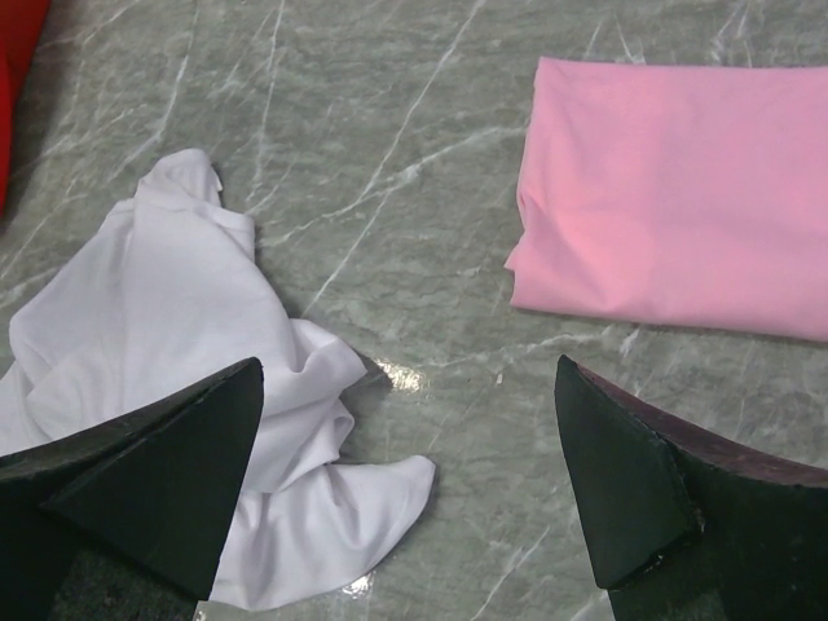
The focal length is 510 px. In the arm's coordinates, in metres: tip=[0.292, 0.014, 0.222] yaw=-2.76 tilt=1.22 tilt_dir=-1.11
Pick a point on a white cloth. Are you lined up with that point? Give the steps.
White cloth: pixel (162, 303)
Going straight down, the gripper lands at: (482, 436)
Gap right in the picture ≈ -0.241 m
Gap up in the picture ≈ 0.099 m
Picture right, in the arm's axes = (cos(yaw), sin(yaw)) = (cos(-2.76), sin(-2.76)) = (-0.928, -0.372)
Picture up, in the arm's axes = (-sin(yaw), cos(yaw)) = (0.372, -0.928)
Move = gap right * picture right + gap up * picture up = -0.241 * (-0.928, -0.372) + 0.099 * (0.372, -0.928) = (0.260, -0.002) m
Goal = tip + move = (0.292, 0.014) + (0.260, -0.002) = (0.552, 0.012) m
Distance to move = sqrt(0.260^2 + (-0.002)^2) = 0.260 m
Lined up (within 0.02 m)? 0.260 >= 0.02, so no
